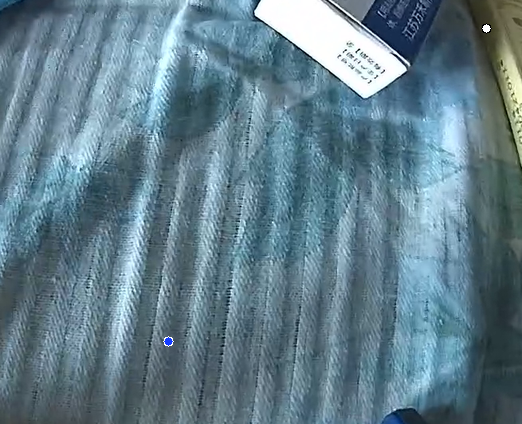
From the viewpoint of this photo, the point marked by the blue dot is 10.7 cm away.
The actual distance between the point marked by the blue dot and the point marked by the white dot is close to 14.7 cm.
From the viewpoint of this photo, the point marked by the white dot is 15.3 cm away.
